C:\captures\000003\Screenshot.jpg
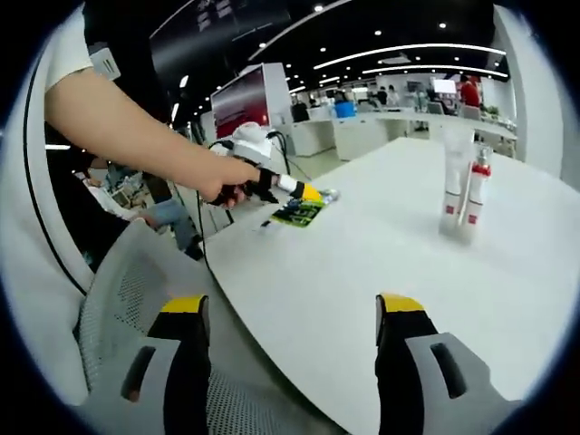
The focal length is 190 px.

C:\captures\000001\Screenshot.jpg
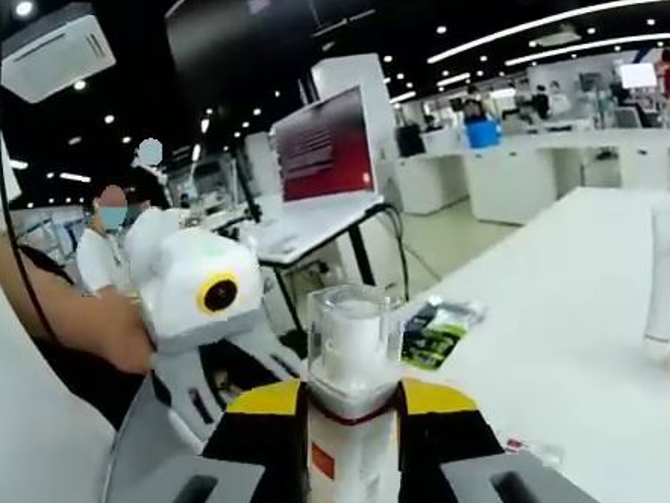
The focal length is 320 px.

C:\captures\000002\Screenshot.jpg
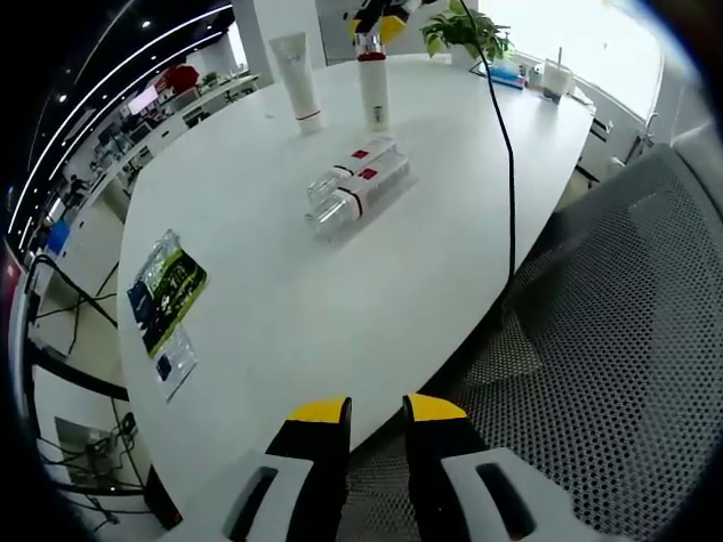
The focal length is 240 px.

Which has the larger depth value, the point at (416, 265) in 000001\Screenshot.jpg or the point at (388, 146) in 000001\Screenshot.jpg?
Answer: The point at (388, 146) in 000001\Screenshot.jpg is farther.
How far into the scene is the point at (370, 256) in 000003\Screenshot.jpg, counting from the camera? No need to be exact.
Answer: Somewhere near 280mm.
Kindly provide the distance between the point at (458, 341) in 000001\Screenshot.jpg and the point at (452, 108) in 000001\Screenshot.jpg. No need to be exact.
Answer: About 5407mm.
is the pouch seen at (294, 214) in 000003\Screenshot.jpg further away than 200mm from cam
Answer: Yes.
